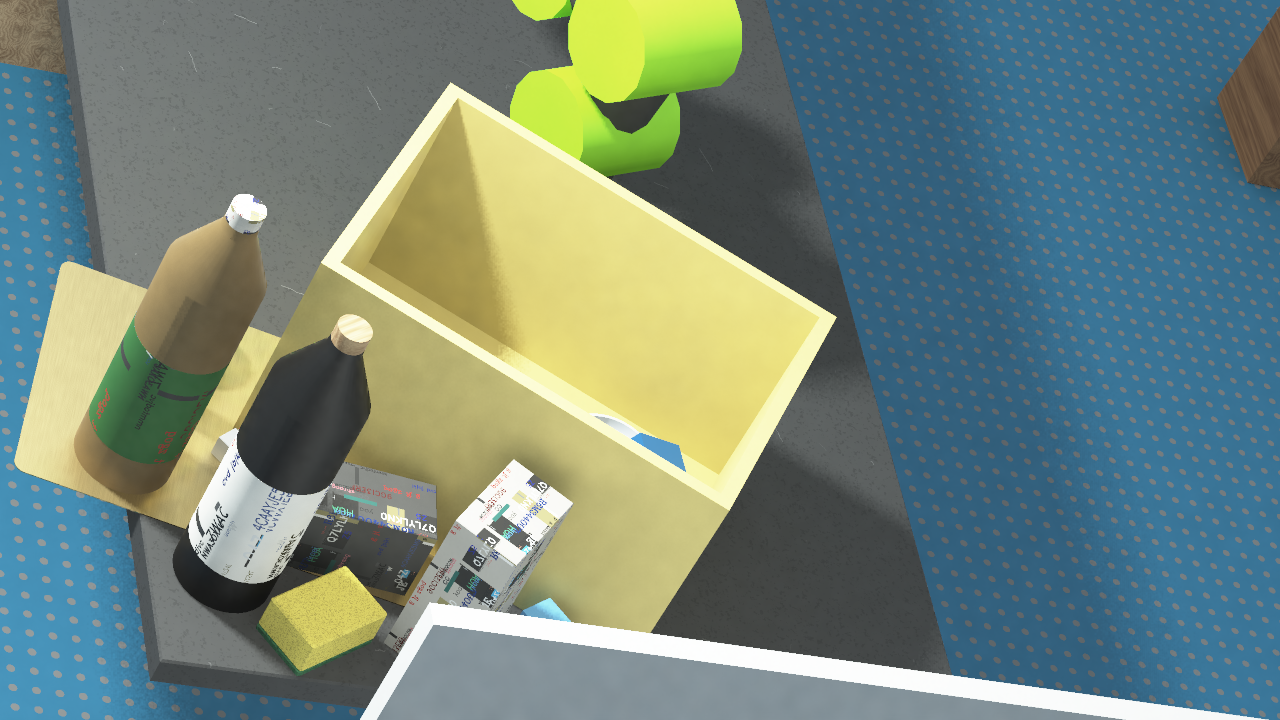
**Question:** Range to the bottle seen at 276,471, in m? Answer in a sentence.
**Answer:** As far as I can tell, the bottle seen at 276,471 is 3.89m from the camera.

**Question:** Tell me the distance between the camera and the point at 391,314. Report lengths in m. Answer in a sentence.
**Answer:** Looking through the camera, the point at 391,314 is about 4.01m away.

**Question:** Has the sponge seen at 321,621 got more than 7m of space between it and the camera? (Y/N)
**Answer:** N

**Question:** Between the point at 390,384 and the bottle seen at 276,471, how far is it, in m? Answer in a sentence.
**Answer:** The direct distance between the bottle seen at 276,471 and the point at 390,384 works out to 0.20m.

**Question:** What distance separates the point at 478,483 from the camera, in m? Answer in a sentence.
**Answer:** The estimated depth of the point at 478,483 from the camera is 4.08m.

